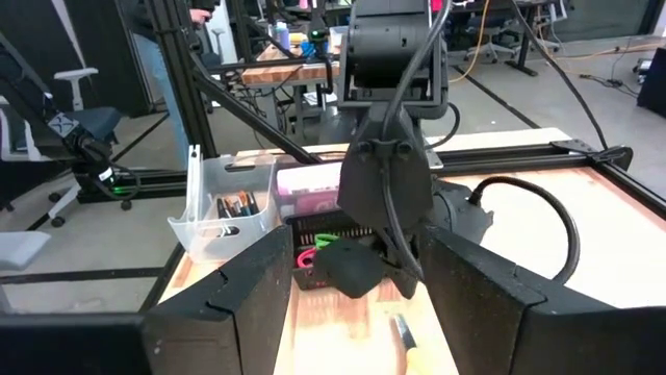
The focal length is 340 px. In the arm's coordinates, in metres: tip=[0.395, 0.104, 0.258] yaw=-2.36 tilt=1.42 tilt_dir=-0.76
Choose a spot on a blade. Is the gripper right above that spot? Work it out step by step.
Blade: at (401, 323)
Going straight down, the gripper lands: below the picture
Offset right in the picture ~ 0.033 m
Offset up in the picture ~ 0.175 m
Picture right, in the arm's axes = (cos(yaw), sin(yaw)) = (cos(-2.36), sin(-2.36)) = (-0.710, -0.704)
Picture up, in the arm's axes = (-sin(yaw), cos(yaw)) = (0.704, -0.710)
Move = offset right * picture right + offset up * picture up = 0.033 * (-0.710, -0.704) + 0.175 * (0.704, -0.710) = (0.100, -0.147) m
Target = tip + move = (0.395, 0.104) + (0.100, -0.147) = (0.495, -0.043) m
Length of the move = sqrt(0.100**2 + (-0.147)**2) = 0.178 m
Lined up (within 0.02 m)? 0.178 >= 0.02, so no
